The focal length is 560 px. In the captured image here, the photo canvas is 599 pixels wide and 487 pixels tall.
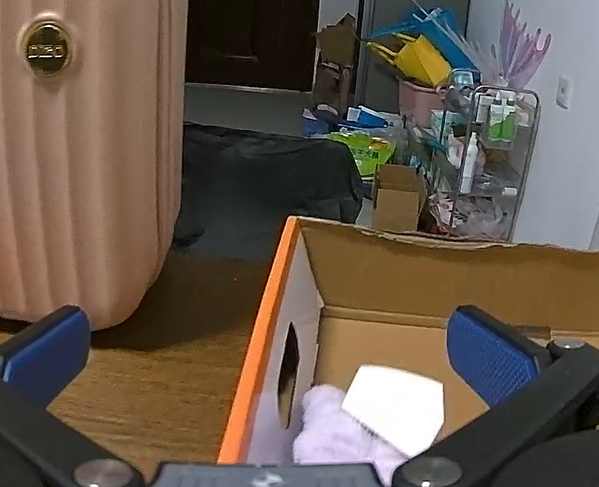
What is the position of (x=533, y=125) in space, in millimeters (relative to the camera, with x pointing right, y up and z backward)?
(817, 387, -1799)

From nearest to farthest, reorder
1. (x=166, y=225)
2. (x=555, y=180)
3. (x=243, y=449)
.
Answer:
(x=243, y=449)
(x=166, y=225)
(x=555, y=180)

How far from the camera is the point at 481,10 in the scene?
2.425 m

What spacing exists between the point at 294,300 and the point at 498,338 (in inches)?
7.61

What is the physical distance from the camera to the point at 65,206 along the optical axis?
0.276 metres

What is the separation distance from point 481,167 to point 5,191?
182.4 centimetres

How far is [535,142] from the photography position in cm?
181.4

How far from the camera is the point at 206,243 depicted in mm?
1134

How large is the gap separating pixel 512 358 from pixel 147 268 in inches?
9.87

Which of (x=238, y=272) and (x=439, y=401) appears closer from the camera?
(x=439, y=401)

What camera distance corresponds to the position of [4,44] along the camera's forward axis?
23.7 centimetres

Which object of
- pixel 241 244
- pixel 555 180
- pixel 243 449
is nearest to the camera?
pixel 243 449

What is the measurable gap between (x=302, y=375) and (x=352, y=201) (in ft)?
2.672

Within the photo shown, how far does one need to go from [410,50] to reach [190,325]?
7.418 ft

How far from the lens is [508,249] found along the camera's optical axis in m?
0.351

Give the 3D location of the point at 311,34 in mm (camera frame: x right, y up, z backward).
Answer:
(108, 1691, -4365)

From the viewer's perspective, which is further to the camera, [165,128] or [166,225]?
[166,225]

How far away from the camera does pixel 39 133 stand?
258mm

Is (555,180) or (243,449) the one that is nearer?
(243,449)

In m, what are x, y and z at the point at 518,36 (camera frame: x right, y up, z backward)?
(0.860, 0.774, -1.950)

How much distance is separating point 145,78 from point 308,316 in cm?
16.6

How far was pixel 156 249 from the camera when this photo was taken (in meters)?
0.335

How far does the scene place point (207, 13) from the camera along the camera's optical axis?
4.273 m
